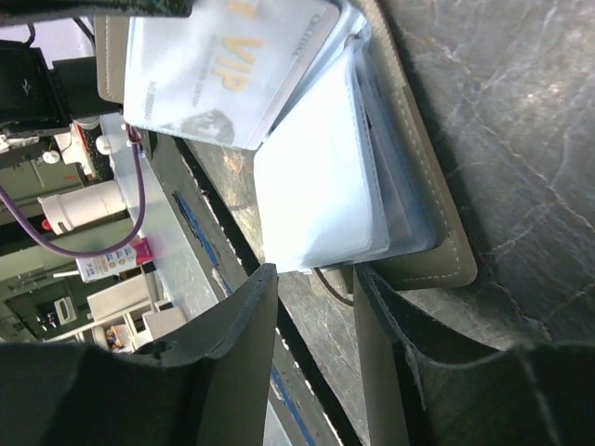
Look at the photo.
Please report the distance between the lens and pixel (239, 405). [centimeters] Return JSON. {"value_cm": 7.5}
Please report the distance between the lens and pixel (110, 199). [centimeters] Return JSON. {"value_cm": 97.5}
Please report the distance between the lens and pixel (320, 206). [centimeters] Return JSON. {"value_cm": 14.0}
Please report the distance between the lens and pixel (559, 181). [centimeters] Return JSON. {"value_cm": 8.6}
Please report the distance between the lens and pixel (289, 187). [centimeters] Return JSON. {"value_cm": 16.1}
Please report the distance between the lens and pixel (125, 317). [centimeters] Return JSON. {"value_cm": 373.1}
